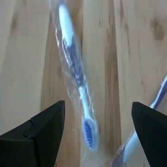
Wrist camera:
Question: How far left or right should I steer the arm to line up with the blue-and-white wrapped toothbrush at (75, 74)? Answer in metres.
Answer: Approximately 0.022 metres left.

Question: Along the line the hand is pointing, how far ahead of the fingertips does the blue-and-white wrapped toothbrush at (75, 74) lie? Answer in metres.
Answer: The blue-and-white wrapped toothbrush at (75, 74): 0.072 metres.

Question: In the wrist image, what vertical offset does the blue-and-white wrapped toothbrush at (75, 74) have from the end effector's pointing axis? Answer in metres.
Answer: 0.007 metres up in the tool frame.

